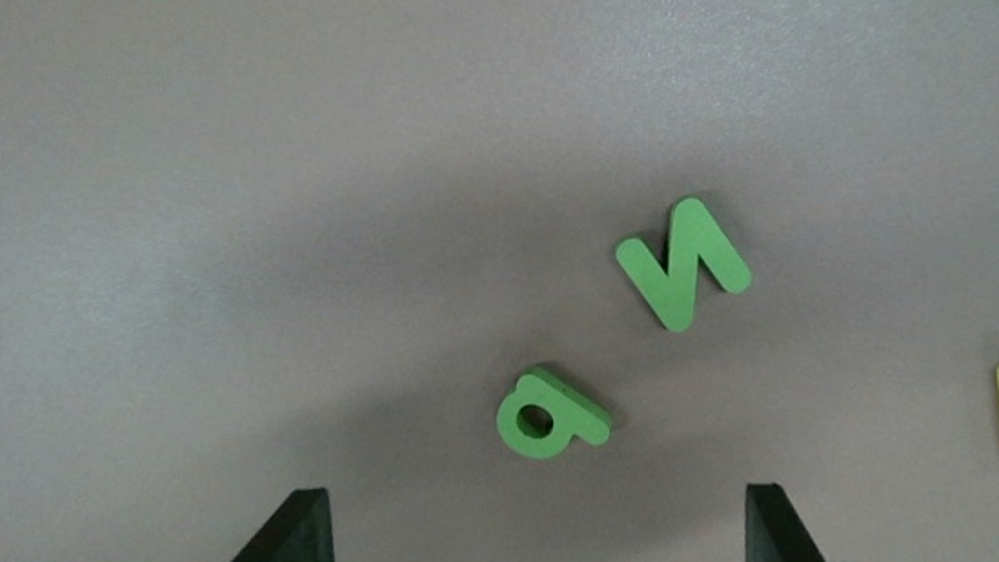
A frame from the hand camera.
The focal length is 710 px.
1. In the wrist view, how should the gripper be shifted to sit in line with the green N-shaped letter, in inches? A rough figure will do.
right: 2 in / up: 2 in
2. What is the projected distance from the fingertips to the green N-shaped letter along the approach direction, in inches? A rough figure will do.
2 in
